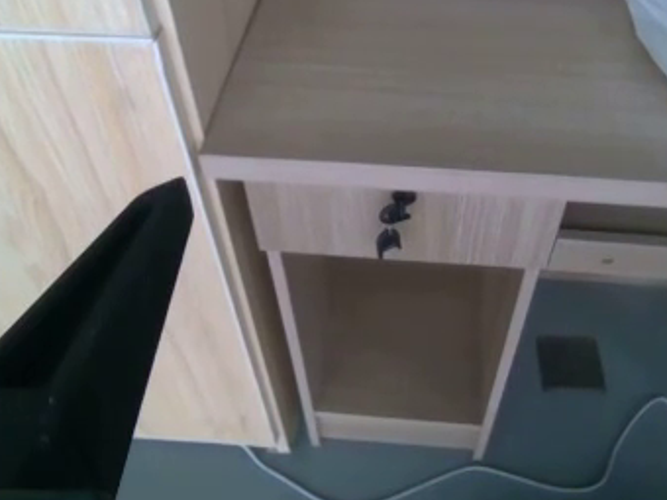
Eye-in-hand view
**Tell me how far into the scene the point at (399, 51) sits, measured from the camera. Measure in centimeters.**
approx. 59.5 centimeters

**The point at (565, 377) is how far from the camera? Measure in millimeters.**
approx. 1044 millimeters

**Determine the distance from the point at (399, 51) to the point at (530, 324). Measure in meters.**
approx. 0.665 meters

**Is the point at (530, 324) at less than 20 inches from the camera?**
no

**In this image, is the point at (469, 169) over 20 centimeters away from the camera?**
yes

